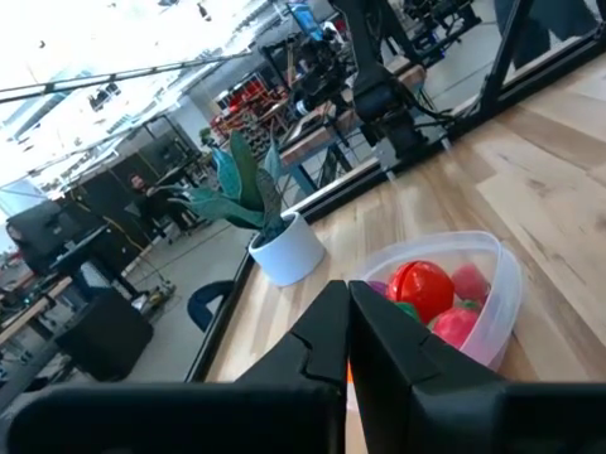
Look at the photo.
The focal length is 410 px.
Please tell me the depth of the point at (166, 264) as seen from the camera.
4779 millimetres
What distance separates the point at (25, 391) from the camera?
3049 millimetres
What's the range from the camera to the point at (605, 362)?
229 millimetres
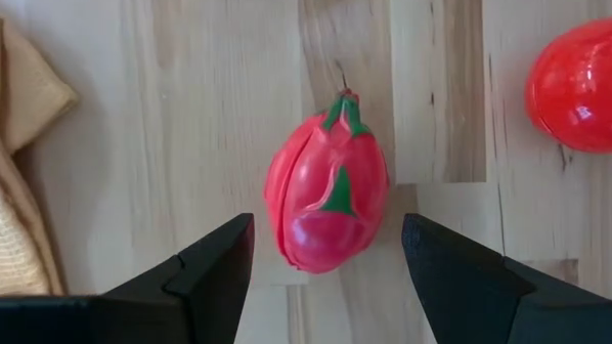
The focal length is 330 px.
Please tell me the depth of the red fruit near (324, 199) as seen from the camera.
111 millimetres
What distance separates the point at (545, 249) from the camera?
153 millimetres
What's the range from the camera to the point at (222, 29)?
151 millimetres
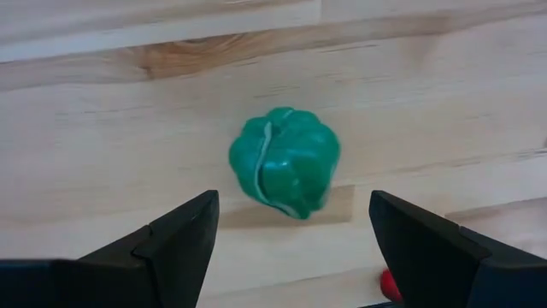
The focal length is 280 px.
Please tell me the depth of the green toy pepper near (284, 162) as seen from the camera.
118 millimetres
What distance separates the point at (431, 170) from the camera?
174 millimetres
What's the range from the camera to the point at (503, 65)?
144 millimetres
